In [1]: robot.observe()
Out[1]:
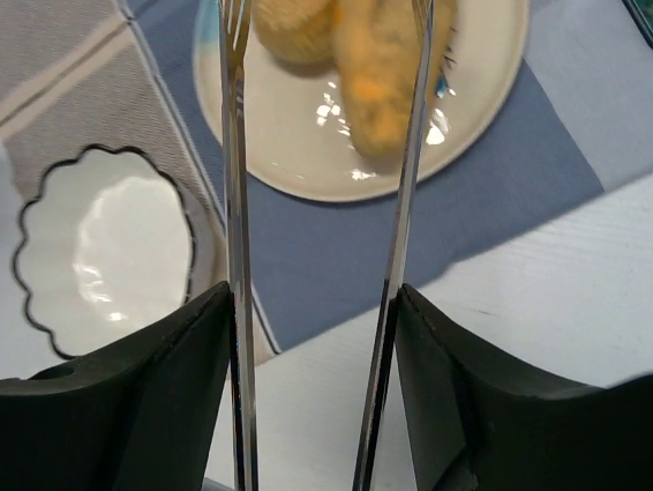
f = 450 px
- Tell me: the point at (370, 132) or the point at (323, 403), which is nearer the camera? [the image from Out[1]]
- the point at (370, 132)
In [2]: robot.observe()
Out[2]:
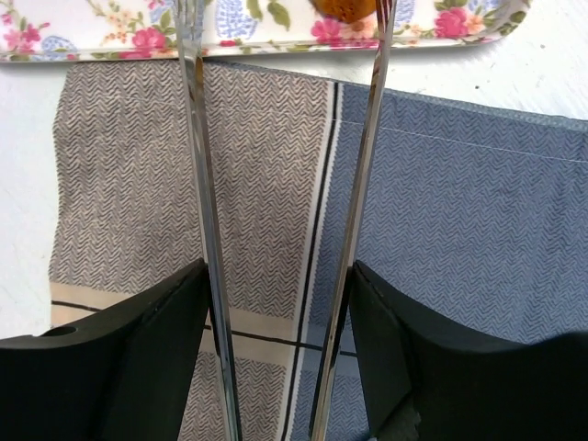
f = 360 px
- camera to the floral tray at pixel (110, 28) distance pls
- 195 millimeters
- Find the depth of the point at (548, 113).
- 186 millimeters
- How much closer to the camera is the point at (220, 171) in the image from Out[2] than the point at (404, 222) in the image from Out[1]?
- 68 millimeters
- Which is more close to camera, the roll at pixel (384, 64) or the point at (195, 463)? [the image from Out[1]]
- the point at (195, 463)
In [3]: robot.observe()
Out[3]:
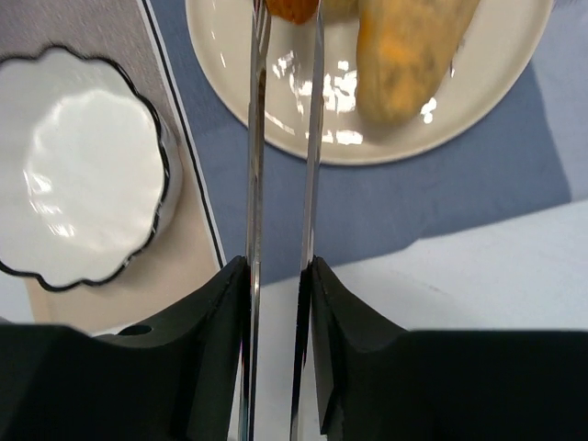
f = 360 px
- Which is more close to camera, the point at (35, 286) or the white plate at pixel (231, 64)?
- the white plate at pixel (231, 64)
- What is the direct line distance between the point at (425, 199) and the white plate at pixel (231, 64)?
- 146 millimeters
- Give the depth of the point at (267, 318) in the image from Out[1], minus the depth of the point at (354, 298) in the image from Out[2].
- 160 millimeters
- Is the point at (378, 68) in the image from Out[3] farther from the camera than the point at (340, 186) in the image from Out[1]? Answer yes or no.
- no
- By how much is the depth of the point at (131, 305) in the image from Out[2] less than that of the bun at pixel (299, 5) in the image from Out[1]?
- 152 millimeters
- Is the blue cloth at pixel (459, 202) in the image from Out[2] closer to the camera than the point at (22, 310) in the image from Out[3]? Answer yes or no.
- yes
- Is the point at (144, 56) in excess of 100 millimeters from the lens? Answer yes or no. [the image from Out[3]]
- yes
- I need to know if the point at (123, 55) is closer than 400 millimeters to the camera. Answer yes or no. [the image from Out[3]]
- yes
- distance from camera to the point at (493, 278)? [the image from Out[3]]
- 218 millimeters
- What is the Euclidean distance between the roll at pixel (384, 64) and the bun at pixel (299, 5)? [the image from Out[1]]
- 61 millimeters
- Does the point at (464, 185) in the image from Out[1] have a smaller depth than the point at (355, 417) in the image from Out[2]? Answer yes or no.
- no
